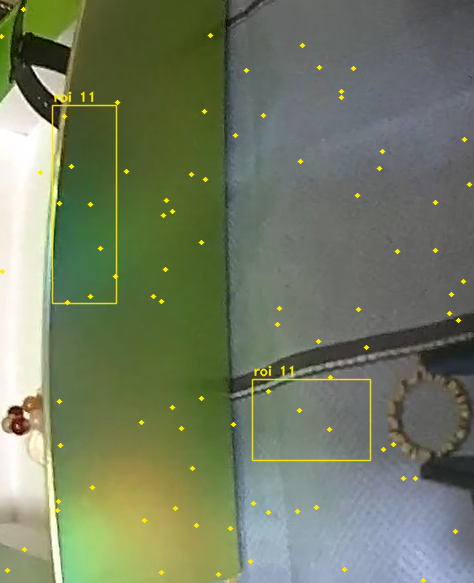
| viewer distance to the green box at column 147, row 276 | 17.6 cm |
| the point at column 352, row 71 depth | 18.5 cm |
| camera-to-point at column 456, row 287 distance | 14.5 cm |
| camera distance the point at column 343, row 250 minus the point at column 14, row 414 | -4.7 cm |
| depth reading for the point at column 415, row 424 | 12.9 cm |
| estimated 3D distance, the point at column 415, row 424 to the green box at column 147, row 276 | 9.5 cm |
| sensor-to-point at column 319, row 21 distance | 20.1 cm |
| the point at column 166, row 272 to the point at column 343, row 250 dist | 5.8 cm |
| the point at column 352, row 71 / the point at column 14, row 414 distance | 19.0 cm |
